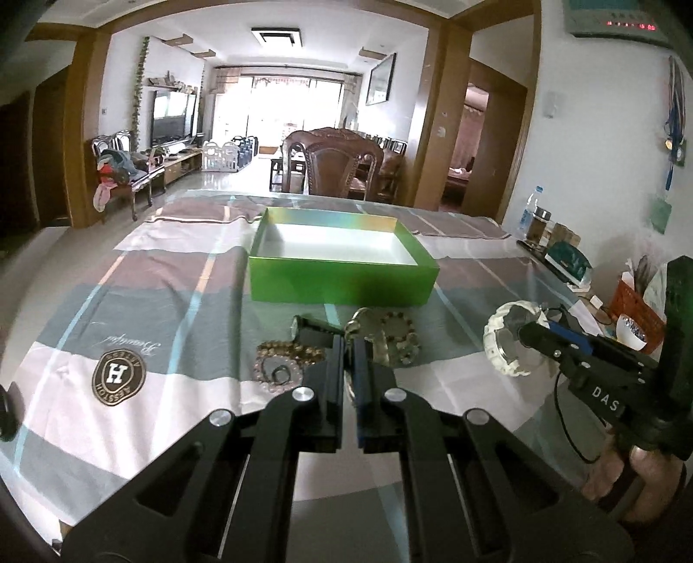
Find the distance between point (180,113) and the camera. Use m. Tell me briefly.
Answer:
From the lens, point (180,113) is about 3.5 m away.
Depth to the striped tablecloth at (143,277), please. Use m. Answer in a sentence.
Answer:
Looking through the camera, the striped tablecloth at (143,277) is about 0.4 m away.
Would point (560,251) be more than 0.29 m from the camera in this shot?
Answer:
yep
how much further back is point (377,99) compared to point (508,127)
Use m. Answer in a sentence.
Answer:
Point (377,99) is more remote from the camera than point (508,127) by 1.3 m.
What's the camera's distance to point (334,122), in m? Answer in a sentence.
Answer:
The distance between the camera and point (334,122) comes out to 5.3 m.
How much distance separates the camera from point (505,203), in m? Answer in a sentence.
Answer:
In this image, the depth of point (505,203) is roughly 1.2 m.
Is point (281,461) out past 0.067 m from the camera?
Answer:
nope
